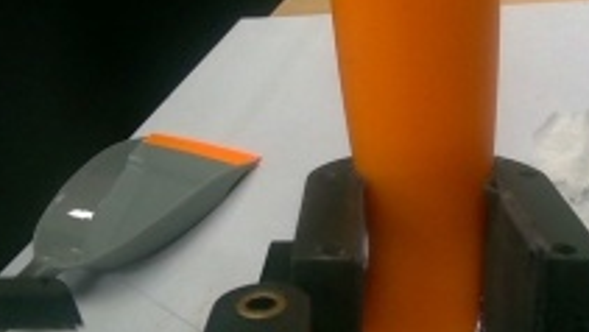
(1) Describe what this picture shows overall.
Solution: A dark gripper holds a smooth orange object between its two jaws. To the left, a grey scoop like a dustpan with an orange front edge lies on a white surface. A pale, lumpy white thing is partly visible at the right edge, and the upper left background is black.
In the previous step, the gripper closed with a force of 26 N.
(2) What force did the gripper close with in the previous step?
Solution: 26 N
(3) What is the depth value of the orange lip at (202, 149) in mm?
Solution: 521 mm
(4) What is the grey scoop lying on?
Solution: The grey scoop is lying on a flat white surface.
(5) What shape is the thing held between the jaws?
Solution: Roughly a long, tapered cylinder
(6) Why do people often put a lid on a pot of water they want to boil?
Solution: A lid keeps the heat in, so the water boils sooner.
